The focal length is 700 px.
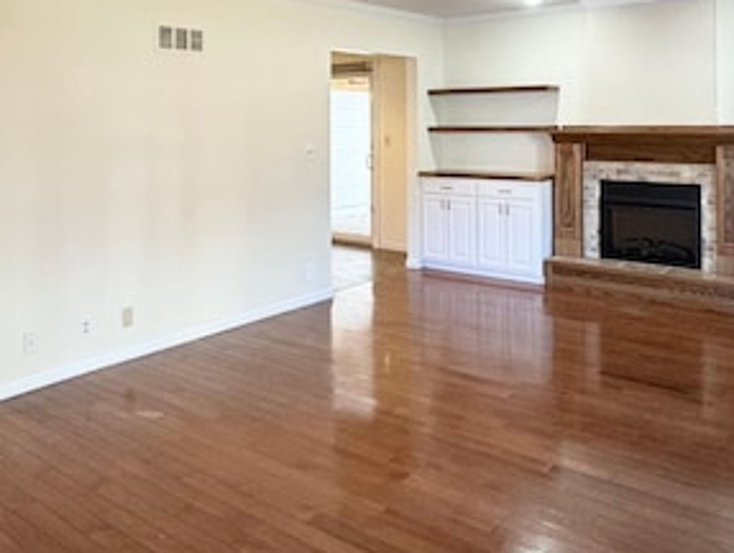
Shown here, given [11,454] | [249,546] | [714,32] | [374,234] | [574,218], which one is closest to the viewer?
[249,546]

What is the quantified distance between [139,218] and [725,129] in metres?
4.50

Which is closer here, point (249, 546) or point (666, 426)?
point (249, 546)

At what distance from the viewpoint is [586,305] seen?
596cm

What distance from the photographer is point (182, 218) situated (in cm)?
491

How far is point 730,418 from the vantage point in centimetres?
378

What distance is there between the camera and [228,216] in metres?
5.23

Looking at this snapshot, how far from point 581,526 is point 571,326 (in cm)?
271

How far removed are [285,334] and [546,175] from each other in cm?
316

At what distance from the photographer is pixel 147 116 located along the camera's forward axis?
4.53 metres

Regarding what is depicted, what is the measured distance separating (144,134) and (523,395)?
287 cm

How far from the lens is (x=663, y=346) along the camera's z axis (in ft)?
16.1

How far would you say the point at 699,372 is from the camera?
4.44m

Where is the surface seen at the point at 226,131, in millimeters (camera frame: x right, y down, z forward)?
(-1041, -1094, 5066)

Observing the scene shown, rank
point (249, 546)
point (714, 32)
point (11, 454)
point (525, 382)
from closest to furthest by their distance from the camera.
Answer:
point (249, 546) → point (11, 454) → point (525, 382) → point (714, 32)

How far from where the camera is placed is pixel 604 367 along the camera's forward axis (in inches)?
179

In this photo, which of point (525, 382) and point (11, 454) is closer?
point (11, 454)

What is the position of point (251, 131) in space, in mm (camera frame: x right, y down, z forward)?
(-886, -1137, 5268)

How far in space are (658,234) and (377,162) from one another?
331cm

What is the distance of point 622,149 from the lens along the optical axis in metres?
6.32

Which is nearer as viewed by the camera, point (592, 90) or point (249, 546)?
point (249, 546)

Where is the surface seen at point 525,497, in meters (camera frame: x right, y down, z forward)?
(0.64, 0.86, 3.06)

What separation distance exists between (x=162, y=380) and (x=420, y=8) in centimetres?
421
